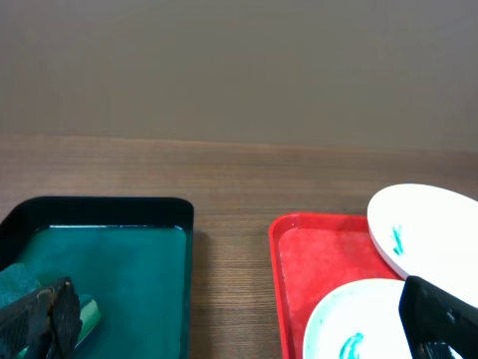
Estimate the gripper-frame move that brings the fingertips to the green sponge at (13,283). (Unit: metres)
0.173 m to the left / 0.106 m down / 0.114 m forward
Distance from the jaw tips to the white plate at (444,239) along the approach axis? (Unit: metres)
0.250 m
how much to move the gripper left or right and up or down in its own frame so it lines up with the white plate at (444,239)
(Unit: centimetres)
24.9 cm to the right / 16.5 cm down
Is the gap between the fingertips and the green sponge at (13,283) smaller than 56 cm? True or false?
true
